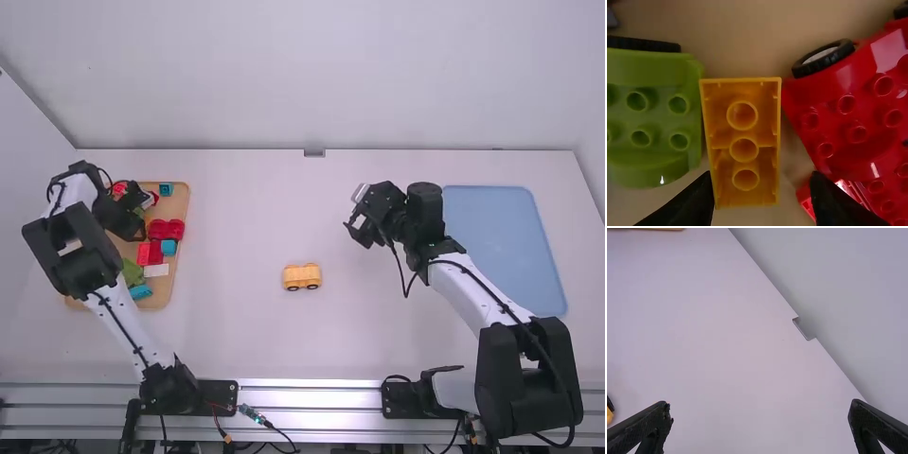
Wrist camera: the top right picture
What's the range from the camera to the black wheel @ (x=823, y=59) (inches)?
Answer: 2.9 in
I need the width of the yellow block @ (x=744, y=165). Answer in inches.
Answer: 1.3 in
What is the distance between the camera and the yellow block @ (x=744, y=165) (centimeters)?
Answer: 8.9 cm
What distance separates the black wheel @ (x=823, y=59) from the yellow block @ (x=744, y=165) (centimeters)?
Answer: 5.9 cm
